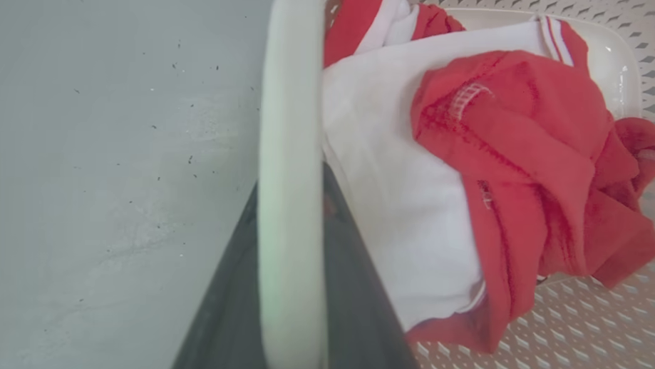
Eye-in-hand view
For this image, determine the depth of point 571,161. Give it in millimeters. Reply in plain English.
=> Point 571,161 is at a depth of 161 mm.
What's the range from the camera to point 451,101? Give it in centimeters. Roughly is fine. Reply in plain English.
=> From where the picture was taken, point 451,101 is about 15 cm away.
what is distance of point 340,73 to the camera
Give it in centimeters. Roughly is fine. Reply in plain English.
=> The camera sees point 340,73 at a depth of 17 cm.
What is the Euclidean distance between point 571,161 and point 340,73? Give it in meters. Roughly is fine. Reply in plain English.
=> The distance of point 571,161 from point 340,73 is about 0.11 m.
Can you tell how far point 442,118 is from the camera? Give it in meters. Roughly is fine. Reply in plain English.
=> The z-distance from the camera to point 442,118 is 0.16 m.
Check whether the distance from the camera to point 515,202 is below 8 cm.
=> No
